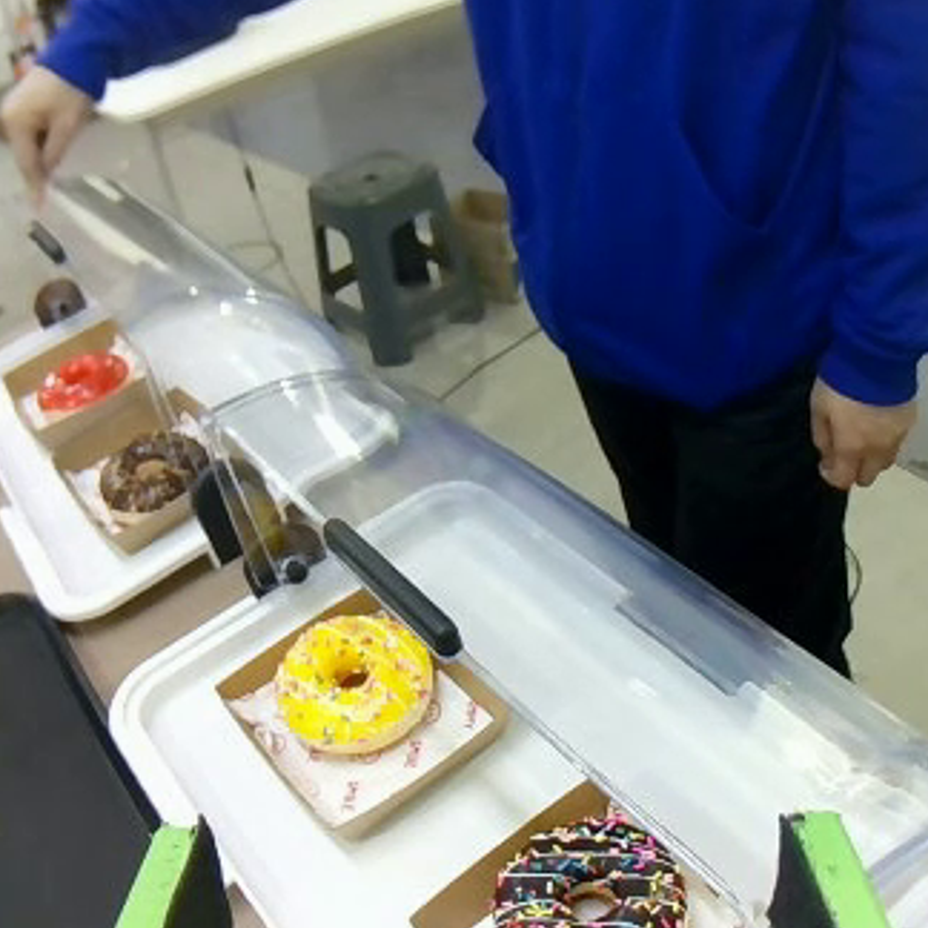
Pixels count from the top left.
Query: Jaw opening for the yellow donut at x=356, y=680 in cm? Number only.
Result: 9.5
